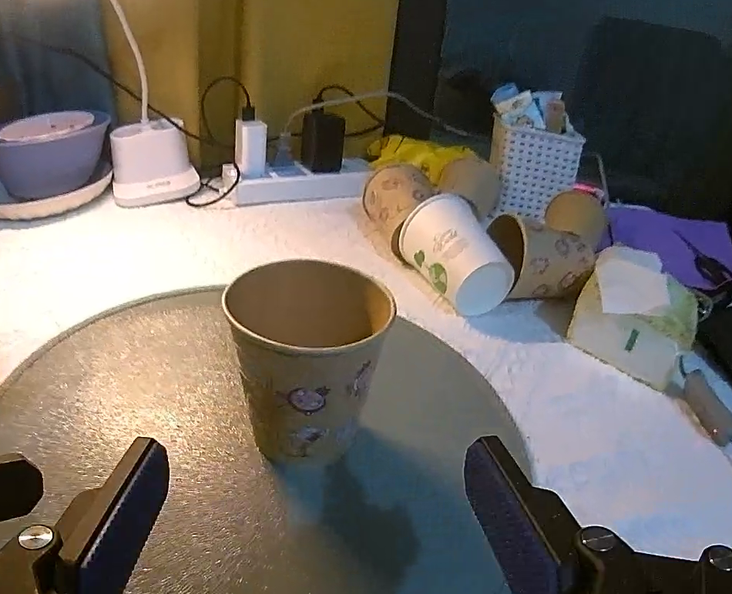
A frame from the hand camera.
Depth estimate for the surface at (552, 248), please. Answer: Looks like 14.3 inches.
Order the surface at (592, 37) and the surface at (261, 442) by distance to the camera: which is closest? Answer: It's the surface at (261, 442).
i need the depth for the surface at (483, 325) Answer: Around 14.1 inches.
